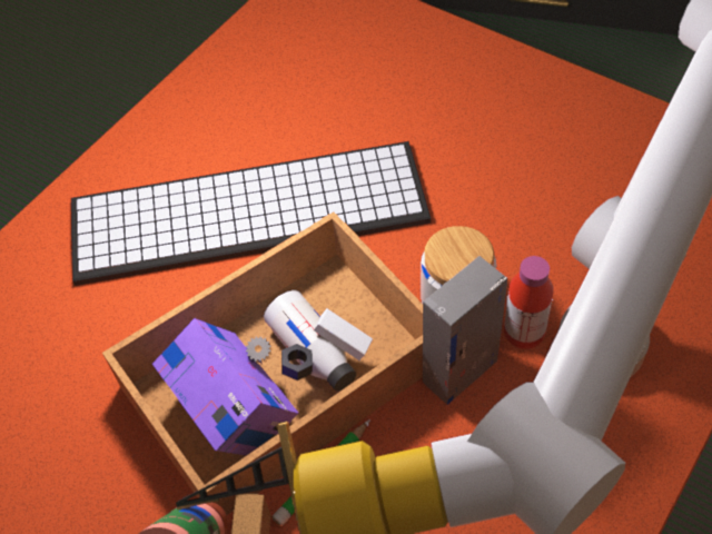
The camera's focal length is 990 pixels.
What's the as-the-crow-flies distance from the block located at column 343, row 334 to the gear located at column 256, row 345?
[a] 19.1 centimetres [b] 4.5 centimetres [c] 2.2 centimetres [d] 9.3 centimetres
d
Looking at this photo, would you say the gear located at column 256, row 345 is nearer to the camera than the keyboard located at column 241, row 211?
[a] No [b] Yes
b
is the camera less than 65 centimetres away from the box located at column 463, row 328
[a] No [b] Yes
a
